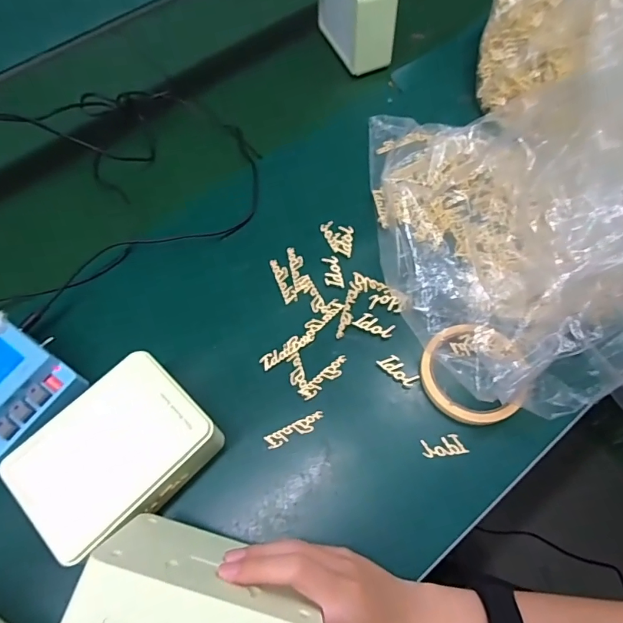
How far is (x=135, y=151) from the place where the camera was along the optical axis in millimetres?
585

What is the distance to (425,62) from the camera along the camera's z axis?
59.2 centimetres

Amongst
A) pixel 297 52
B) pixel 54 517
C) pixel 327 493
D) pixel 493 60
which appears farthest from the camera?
pixel 297 52

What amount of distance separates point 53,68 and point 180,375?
0.595m

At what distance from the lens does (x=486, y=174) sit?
49.4 cm

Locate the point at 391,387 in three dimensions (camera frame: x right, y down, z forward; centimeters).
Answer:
(7.4, 7.1, 40.8)

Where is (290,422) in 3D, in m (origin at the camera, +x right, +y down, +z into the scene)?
(-0.019, 0.101, 0.400)

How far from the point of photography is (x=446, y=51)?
1.920 ft

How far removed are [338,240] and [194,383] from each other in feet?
0.693

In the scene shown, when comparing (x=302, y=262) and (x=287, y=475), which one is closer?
(x=287, y=475)

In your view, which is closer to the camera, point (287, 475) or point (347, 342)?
point (287, 475)

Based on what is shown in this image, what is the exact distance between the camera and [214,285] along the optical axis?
47.8 cm

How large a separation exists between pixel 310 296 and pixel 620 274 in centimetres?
26.4

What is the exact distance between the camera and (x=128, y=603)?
0.784 feet

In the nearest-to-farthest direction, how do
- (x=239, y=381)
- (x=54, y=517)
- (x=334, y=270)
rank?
(x=54, y=517) → (x=239, y=381) → (x=334, y=270)

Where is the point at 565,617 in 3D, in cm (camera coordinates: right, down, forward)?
(18.9, 22.8, 31.9)

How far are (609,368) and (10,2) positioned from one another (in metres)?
1.039

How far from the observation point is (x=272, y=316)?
1.486 ft

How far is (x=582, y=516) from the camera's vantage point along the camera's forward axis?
4.073ft

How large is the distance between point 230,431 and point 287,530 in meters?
0.099

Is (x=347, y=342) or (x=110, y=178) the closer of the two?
(x=347, y=342)

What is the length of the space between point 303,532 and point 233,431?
10.5 centimetres

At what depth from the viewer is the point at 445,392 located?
1.321ft
